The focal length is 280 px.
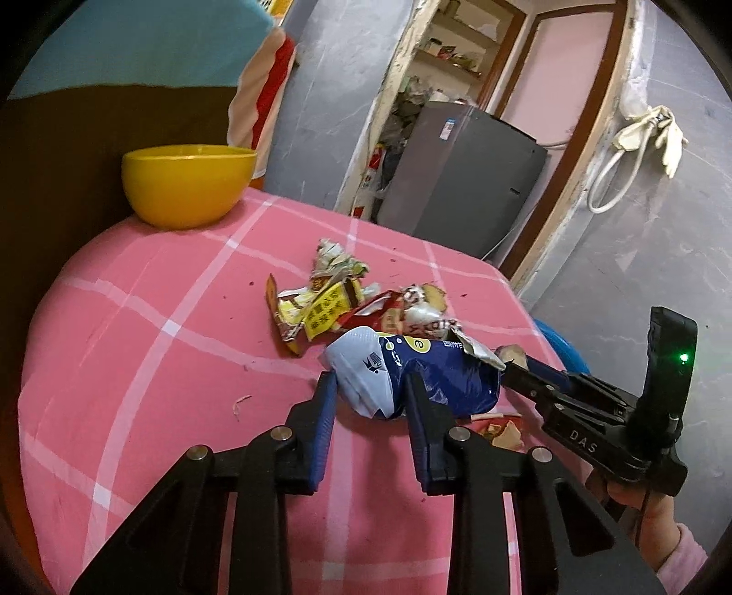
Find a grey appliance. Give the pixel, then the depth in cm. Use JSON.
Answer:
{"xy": [462, 183], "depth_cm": 103.7}

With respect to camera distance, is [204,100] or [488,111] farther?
[488,111]

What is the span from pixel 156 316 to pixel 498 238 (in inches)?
54.23

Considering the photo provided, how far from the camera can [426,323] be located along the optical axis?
19.8 centimetres

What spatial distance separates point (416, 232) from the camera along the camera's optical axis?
45.97 inches

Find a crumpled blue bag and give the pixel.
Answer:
(426, 371)

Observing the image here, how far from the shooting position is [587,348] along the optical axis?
714 mm

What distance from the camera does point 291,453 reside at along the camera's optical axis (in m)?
0.071

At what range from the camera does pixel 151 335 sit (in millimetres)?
118

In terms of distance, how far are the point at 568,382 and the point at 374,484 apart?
0.588ft

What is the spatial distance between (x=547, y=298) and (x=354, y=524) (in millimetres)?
1102

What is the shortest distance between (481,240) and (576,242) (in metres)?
0.488

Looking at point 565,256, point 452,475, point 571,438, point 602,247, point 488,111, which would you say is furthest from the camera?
point 488,111

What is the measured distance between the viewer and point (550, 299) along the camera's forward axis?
3.021 ft

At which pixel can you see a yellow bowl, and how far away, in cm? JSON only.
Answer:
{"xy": [188, 183], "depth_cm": 16.3}

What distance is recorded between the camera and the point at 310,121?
0.549m

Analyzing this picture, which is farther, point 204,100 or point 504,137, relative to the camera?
point 504,137

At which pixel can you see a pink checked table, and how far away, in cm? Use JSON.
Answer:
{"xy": [137, 348], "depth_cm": 10.9}

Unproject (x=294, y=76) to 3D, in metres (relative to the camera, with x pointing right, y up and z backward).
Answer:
(-0.167, 0.533, -0.466)

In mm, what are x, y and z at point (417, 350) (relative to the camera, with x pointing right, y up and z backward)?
(23, -19, -127)

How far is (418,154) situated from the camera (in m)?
1.181
